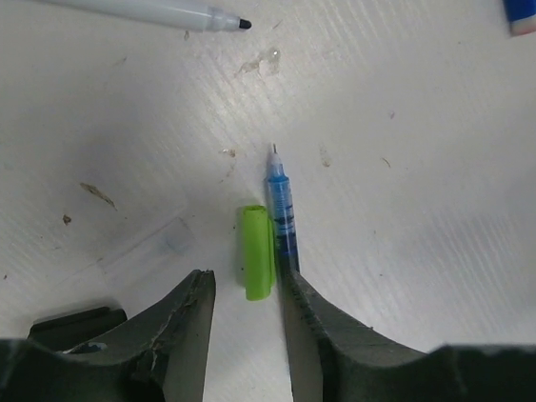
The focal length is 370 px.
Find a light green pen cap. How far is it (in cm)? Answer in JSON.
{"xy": [258, 238], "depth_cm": 16.3}
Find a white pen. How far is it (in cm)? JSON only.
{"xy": [186, 14], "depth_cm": 13.2}
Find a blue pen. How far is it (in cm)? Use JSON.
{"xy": [279, 185], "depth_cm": 15.7}
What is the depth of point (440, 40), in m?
0.160
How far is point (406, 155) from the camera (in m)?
0.173
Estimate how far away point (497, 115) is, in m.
0.176
